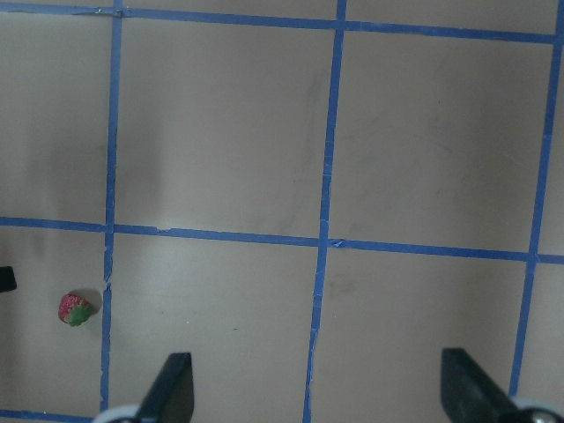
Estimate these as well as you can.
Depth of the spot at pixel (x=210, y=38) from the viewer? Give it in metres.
0.441 m.
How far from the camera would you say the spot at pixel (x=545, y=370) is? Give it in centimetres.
47.4 cm.
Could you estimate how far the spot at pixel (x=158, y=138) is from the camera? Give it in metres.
0.454 m.
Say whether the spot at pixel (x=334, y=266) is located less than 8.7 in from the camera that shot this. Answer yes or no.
No.
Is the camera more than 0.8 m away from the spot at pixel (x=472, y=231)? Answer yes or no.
No.
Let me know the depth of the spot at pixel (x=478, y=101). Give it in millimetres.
442 mm.
